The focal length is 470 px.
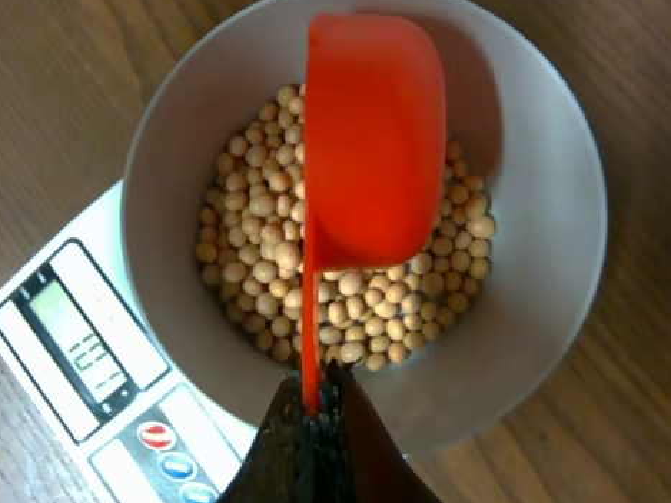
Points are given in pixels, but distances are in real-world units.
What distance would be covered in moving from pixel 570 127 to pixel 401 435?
3.35 inches

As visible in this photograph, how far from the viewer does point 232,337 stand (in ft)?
0.46

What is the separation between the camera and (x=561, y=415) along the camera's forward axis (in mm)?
192

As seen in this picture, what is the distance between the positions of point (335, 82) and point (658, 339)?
0.18m

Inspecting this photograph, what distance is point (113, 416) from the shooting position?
0.18 meters

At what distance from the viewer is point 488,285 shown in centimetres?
15.0

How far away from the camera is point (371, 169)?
9.5 cm

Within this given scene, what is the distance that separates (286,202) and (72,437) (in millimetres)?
136

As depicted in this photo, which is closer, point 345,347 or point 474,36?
point 474,36

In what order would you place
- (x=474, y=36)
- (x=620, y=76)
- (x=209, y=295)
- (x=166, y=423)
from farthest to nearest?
(x=620, y=76) > (x=166, y=423) > (x=209, y=295) > (x=474, y=36)

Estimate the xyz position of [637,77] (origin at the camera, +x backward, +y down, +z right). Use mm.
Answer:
(-198, -72, 125)

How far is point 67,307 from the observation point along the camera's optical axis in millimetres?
181

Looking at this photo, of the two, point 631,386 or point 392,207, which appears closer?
point 392,207

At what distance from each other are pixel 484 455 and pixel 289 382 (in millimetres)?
136

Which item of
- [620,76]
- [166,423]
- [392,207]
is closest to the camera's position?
[392,207]

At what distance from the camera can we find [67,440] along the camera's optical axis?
18.3 cm

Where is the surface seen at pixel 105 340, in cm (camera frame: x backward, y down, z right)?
(-18.0, 3.6, -9.2)

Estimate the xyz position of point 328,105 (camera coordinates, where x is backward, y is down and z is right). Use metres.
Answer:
(-0.095, -0.030, -0.002)

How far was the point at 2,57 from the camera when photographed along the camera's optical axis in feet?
0.68

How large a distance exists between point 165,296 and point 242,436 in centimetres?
7.7

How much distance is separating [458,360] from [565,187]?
56 millimetres

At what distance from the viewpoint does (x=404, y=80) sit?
0.10 m

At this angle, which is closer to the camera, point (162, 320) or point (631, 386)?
point (162, 320)
